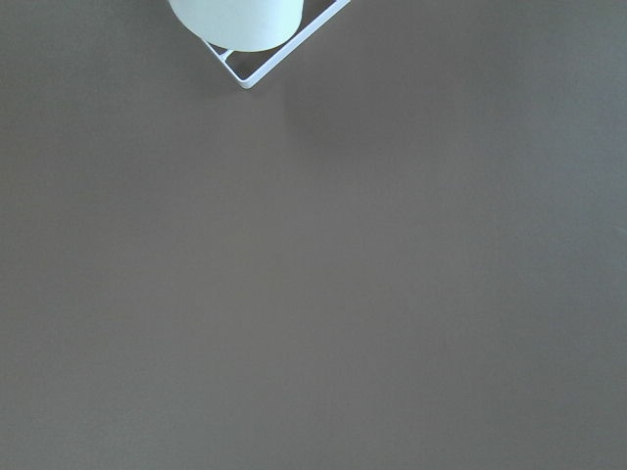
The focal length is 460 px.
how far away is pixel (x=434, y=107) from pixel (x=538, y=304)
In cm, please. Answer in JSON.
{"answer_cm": 20}

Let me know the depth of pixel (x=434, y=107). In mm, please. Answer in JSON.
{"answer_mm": 430}

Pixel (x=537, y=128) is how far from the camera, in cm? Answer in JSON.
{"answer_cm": 42}

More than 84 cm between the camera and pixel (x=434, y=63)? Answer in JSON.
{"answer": false}

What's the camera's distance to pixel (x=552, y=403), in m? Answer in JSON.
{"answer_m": 0.39}

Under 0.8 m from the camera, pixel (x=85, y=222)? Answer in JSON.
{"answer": true}

